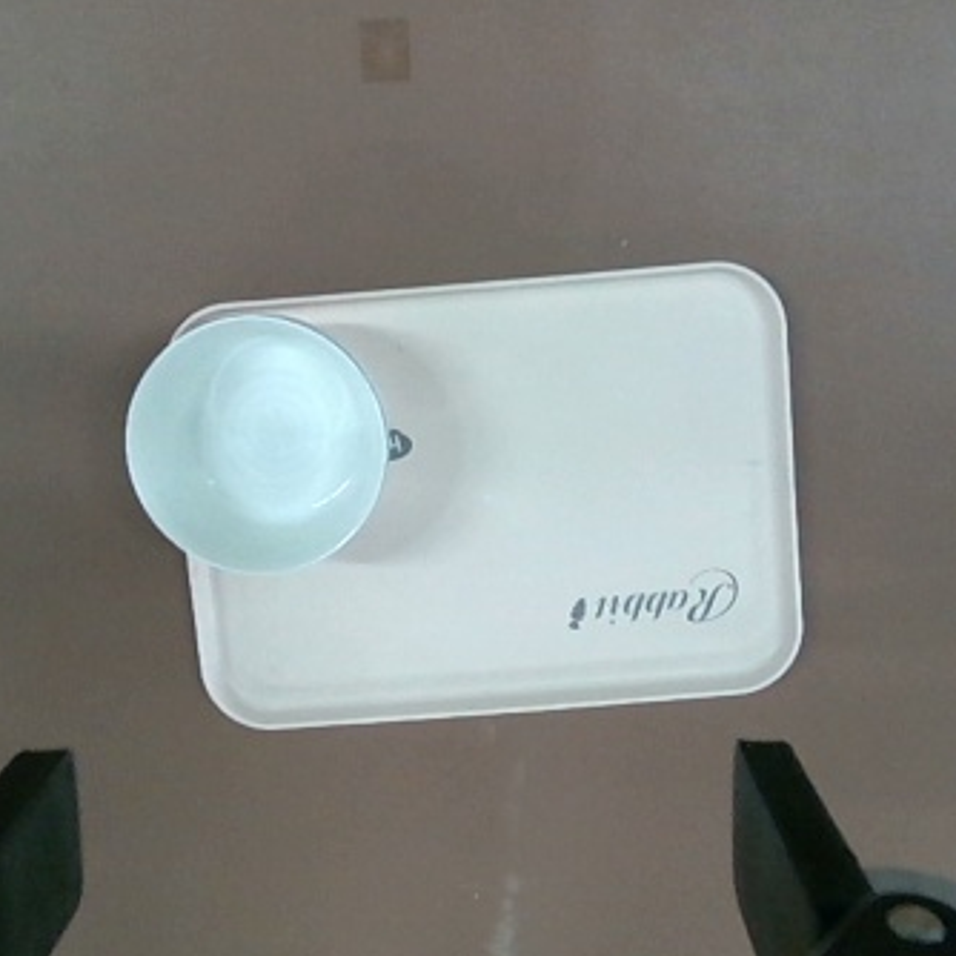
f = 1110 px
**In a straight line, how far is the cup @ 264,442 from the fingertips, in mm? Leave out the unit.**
393

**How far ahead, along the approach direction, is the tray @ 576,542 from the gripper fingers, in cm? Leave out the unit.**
39.3

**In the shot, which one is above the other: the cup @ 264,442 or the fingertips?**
the cup @ 264,442

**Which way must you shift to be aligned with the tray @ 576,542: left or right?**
right

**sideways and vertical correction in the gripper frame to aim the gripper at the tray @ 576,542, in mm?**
right: 58; down: 71

